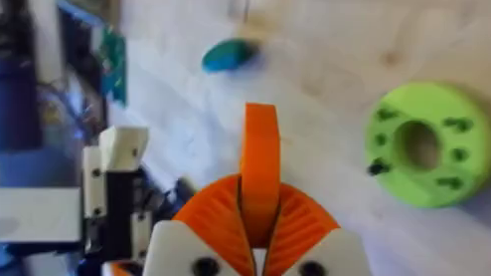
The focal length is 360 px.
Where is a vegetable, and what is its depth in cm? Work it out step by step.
Position in the image: (228, 55)
Opposite edges: (227, 39), (231, 70)
Size in the image = √((231 - 227)² + (70 - 39)²) = 31 px
Actual size ≈ 3.4 cm
Depth = focal length × actual size / size in the image = 360 × 3.4 / 31 = 39.5 cm
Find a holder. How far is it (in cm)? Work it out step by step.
Position in the image: (121, 146)
Opposite edges: (99, 148), (145, 148)
Size in the image = 145 - 99 = 46 px
Actual size ≈ 4.6 cm
Depth = focal length × actual size / size in the image = 360 × 4.6 / 46 = 36.0 cm
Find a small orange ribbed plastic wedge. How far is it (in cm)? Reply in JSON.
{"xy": [259, 157], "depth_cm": 16.0}
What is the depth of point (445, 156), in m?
0.234
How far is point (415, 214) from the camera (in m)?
0.280
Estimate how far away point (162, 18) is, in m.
0.603
